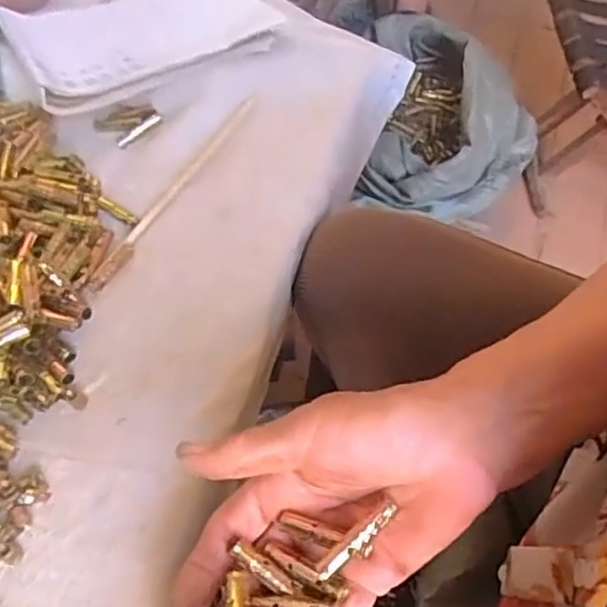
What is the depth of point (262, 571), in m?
0.282
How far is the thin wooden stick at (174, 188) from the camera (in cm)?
47.8
